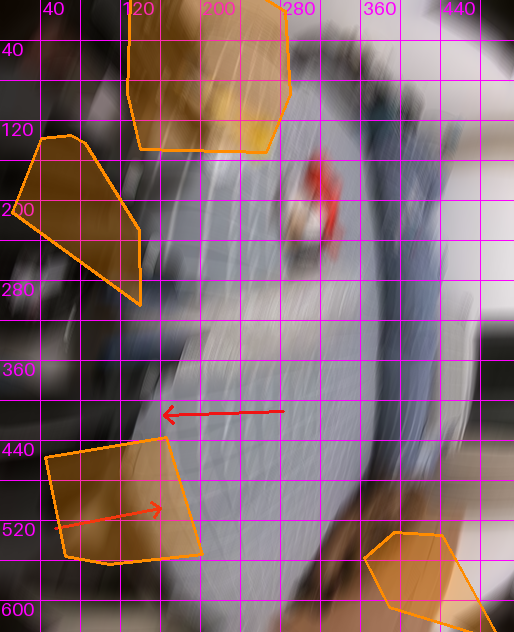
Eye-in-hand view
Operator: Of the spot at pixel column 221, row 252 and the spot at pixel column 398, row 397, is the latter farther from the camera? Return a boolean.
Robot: true
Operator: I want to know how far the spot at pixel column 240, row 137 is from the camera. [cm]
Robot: about 14.0 centimetres
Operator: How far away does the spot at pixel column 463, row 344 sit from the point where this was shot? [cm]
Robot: about 86.2 centimetres
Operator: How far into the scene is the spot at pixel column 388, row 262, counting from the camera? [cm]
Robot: about 81.5 centimetres
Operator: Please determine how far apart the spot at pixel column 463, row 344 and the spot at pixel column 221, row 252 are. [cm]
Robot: about 121.8 centimetres
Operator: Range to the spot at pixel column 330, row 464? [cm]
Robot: about 47.5 centimetres
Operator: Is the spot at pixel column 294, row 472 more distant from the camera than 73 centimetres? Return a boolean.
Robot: false
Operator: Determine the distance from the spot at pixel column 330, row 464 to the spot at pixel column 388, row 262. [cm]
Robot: about 73.3 centimetres
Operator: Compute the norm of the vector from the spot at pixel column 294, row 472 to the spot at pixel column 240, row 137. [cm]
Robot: about 47.3 centimetres
